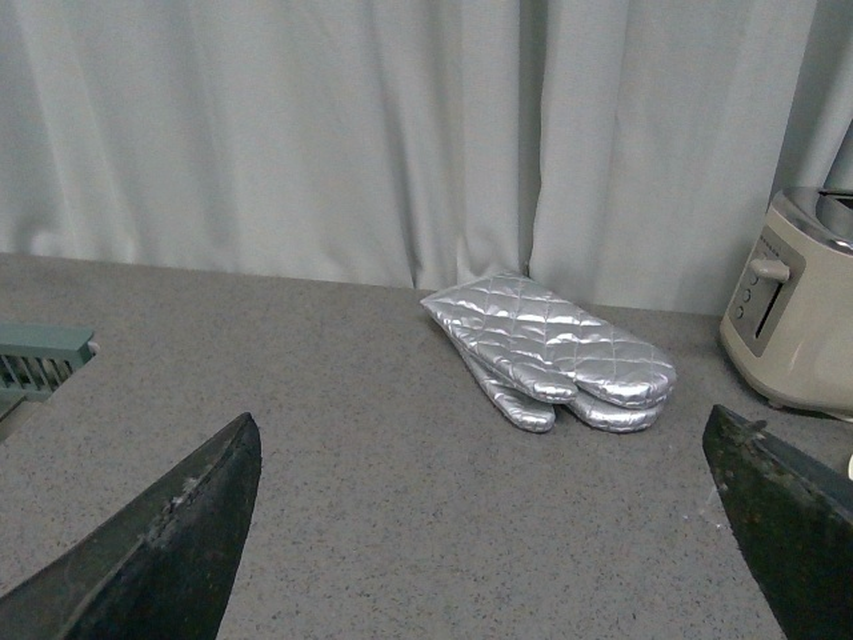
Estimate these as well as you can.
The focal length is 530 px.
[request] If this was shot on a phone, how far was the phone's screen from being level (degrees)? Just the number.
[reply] 58
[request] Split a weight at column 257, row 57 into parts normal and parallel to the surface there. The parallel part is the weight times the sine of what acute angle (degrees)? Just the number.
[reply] 89
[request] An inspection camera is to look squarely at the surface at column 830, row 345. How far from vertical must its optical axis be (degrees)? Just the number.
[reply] 88
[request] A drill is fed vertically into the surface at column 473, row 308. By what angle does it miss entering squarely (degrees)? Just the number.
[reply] 8
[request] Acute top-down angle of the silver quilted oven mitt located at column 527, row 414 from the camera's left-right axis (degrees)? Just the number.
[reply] 51
